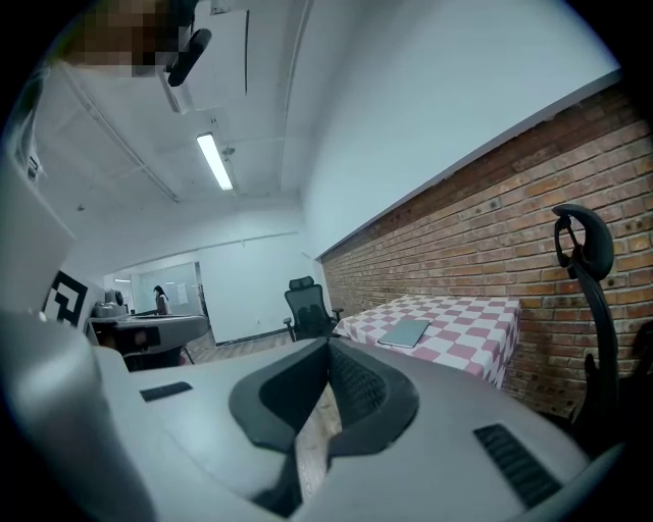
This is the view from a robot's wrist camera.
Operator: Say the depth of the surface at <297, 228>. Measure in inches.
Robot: About 137.3in.
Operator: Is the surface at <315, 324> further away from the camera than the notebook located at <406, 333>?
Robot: Yes.
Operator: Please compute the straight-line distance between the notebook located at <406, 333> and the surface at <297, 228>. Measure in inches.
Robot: About 129.0in.
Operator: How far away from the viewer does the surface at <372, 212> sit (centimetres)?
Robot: About 120.7cm.
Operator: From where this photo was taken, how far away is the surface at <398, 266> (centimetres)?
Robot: About 123.0cm.
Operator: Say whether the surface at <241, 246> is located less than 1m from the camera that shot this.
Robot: No.
